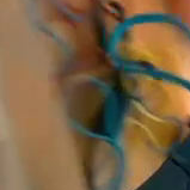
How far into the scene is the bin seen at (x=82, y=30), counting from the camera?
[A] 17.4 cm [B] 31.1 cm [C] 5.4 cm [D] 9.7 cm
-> B
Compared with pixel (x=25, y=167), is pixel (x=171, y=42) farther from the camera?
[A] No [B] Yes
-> B
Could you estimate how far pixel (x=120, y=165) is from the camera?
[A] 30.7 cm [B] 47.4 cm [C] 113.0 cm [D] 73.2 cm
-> A
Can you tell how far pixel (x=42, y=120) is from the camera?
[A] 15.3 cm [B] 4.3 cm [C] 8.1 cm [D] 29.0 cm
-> D
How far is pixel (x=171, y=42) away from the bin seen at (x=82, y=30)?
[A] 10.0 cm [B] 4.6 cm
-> A
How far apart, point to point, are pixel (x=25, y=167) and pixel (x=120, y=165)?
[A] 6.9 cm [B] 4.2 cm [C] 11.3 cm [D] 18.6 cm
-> A
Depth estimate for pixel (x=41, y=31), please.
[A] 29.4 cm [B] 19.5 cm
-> A
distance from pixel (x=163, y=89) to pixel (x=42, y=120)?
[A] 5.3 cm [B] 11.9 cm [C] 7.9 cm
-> B
